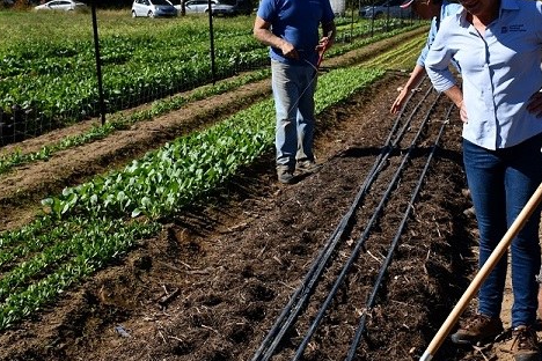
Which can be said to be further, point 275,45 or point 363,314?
point 275,45

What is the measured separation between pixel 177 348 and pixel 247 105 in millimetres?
8315

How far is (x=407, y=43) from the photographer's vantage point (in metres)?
23.1

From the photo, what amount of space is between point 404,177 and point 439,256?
174 cm

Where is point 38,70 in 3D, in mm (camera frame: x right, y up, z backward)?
(-4568, 2186, -14756)

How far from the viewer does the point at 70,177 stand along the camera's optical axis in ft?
25.1

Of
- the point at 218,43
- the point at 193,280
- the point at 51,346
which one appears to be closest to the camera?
the point at 51,346

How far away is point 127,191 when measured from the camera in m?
6.31

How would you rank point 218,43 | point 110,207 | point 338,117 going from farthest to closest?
point 218,43 → point 338,117 → point 110,207

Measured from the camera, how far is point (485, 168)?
3.68 m

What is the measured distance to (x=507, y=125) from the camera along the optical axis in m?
3.53

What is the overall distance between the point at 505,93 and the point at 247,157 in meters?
4.25

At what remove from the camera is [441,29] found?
380 cm

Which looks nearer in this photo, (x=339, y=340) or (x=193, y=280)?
(x=339, y=340)

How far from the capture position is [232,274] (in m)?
4.79

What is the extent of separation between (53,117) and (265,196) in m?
4.84

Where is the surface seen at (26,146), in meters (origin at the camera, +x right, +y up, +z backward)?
(-3.00, 0.43, -9.25)

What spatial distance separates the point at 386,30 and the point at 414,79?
2401 cm

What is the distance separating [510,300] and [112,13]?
123 feet

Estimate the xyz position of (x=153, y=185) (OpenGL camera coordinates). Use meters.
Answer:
(-1.01, -0.04, -6.44)

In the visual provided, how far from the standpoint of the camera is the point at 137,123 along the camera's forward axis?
33.7 feet

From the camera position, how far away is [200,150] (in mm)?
7527
